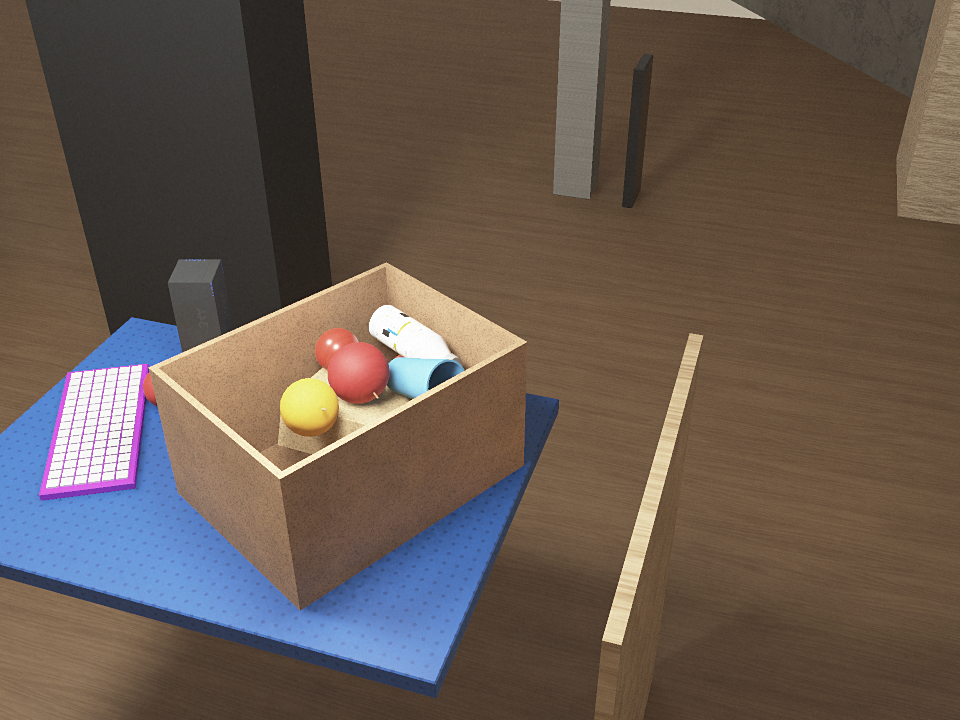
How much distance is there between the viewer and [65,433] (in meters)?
1.54

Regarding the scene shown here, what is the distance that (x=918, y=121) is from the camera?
3.40m

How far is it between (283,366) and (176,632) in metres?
0.84

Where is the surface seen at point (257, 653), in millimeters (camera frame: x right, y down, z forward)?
(-436, 575, 1991)

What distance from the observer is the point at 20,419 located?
5.222 feet

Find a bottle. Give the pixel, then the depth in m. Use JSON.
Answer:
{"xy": [408, 335], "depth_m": 1.463}

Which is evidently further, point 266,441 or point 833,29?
point 833,29

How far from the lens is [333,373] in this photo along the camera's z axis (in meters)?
1.35

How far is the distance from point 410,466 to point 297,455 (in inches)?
10.86

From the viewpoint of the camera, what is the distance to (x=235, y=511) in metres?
1.30

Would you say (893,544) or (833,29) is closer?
(893,544)

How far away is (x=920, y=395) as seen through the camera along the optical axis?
2.67m

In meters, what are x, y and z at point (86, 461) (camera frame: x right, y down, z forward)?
(-0.575, 0.148, 1.483)

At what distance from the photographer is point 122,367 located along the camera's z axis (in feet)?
5.50

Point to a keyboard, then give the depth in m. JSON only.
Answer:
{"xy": [97, 433], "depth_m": 1.539}

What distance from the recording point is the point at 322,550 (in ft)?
4.12

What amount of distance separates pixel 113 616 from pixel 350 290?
1.00 metres

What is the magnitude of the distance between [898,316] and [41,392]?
2.42 m

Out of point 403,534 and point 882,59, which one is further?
point 882,59
